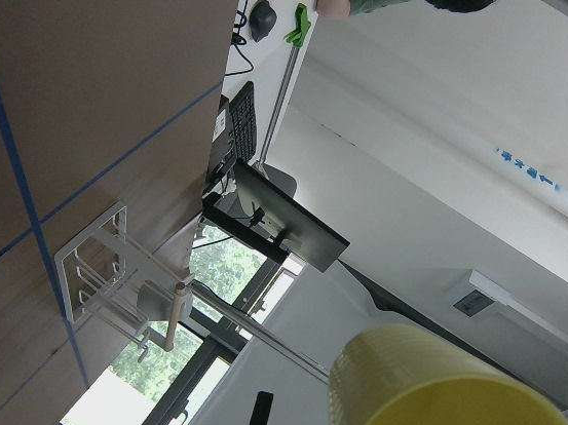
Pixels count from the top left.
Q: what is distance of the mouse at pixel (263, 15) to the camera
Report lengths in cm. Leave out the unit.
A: 102.3
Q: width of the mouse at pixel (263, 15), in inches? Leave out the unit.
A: 2.6
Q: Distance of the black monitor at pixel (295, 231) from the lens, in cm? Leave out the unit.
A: 120.7
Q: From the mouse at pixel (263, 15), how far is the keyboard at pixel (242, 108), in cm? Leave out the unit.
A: 29.3
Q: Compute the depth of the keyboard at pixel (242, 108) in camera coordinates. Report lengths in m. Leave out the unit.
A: 1.268
